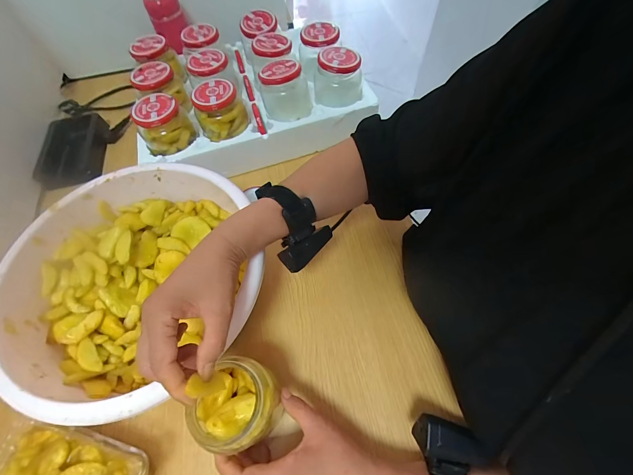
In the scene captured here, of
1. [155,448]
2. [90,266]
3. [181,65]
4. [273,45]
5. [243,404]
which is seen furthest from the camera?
[181,65]

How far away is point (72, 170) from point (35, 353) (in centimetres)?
37.1

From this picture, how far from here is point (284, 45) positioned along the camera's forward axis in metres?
0.51

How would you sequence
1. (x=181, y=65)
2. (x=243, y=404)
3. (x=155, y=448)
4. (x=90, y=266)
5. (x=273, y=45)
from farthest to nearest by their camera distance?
(x=181, y=65), (x=273, y=45), (x=90, y=266), (x=155, y=448), (x=243, y=404)

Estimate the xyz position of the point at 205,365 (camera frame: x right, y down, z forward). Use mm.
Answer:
(-93, 108, 242)

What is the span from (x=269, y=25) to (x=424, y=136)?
417mm

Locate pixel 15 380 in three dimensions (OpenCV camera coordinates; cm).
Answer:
(-28.4, 13.5, 27.3)

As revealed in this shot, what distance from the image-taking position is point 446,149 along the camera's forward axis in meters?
0.35

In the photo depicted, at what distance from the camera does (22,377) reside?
0.923ft

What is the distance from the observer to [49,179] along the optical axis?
53.6 cm

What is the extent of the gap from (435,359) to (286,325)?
7.94 inches

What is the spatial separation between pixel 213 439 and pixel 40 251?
319mm

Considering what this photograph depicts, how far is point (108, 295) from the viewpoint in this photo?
0.37 metres

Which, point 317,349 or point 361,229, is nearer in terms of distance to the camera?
point 317,349

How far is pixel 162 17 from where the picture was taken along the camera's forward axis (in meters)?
0.60

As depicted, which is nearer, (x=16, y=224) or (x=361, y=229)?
(x=361, y=229)

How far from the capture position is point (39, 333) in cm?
34.4

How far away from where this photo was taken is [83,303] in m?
0.37

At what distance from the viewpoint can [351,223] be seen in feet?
1.54

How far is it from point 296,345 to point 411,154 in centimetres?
28.8

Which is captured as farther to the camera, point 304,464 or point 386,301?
point 386,301

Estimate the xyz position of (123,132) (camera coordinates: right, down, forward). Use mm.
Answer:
(-414, -226, 620)

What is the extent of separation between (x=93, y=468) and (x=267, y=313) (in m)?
0.24
